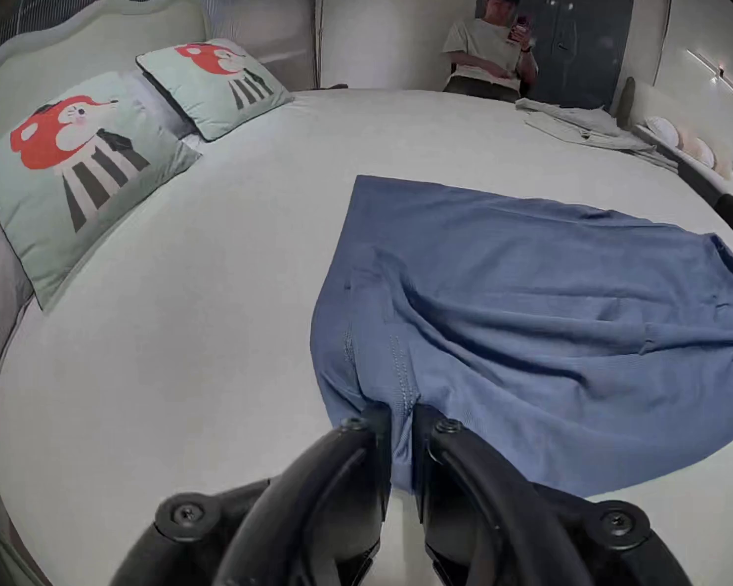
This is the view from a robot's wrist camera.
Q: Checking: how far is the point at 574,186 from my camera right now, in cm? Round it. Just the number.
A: 33
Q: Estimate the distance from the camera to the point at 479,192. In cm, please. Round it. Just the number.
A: 30
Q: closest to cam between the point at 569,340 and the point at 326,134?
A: point at 569,340
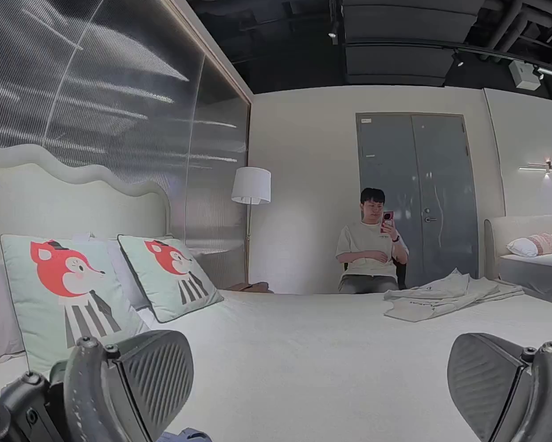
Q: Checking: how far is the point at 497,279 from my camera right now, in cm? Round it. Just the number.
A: 197
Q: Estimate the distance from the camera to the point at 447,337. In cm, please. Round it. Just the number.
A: 53
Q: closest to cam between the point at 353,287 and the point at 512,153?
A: point at 353,287
